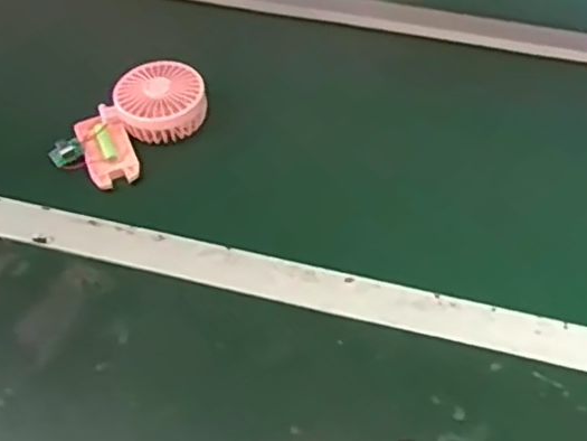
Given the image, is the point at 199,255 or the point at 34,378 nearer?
the point at 34,378

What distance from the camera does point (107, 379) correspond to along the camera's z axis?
21.57 inches

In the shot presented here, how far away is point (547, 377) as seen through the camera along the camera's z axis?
0.53m

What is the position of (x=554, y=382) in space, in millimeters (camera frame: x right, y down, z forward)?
(192, 119, 524)

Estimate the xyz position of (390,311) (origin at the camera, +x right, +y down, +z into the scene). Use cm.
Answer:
(7.7, 7.2, 56.8)

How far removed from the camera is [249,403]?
20.80 inches

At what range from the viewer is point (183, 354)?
0.56 meters

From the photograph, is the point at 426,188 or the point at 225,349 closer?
the point at 225,349

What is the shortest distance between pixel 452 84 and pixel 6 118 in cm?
63.1

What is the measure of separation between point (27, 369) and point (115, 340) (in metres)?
0.07

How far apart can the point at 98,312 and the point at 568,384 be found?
0.36 meters

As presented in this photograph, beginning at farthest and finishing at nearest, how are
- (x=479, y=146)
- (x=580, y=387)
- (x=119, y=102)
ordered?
(x=479, y=146) → (x=119, y=102) → (x=580, y=387)

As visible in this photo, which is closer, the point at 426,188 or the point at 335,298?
the point at 335,298

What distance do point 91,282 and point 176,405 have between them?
12.9cm

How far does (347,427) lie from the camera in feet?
1.68

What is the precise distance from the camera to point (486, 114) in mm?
866

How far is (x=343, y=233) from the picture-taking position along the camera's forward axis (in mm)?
909

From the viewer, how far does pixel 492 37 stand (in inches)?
32.41

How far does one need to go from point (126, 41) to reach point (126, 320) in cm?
50.7

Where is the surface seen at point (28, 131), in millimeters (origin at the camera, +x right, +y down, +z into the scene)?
(-389, -131, 1086)

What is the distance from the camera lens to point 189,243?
613 mm

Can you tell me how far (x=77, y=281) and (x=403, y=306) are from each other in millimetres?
263

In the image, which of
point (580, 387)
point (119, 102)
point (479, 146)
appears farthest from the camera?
point (479, 146)
